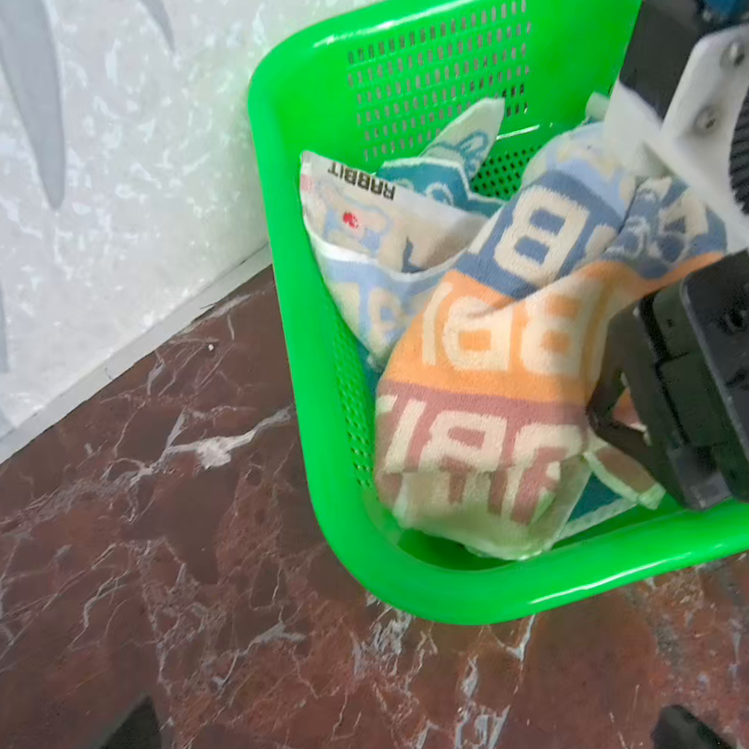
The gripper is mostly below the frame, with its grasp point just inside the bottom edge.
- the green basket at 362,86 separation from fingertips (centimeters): 39
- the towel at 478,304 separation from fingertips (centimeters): 19
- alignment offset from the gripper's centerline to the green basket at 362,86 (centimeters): 2 left, 14 up
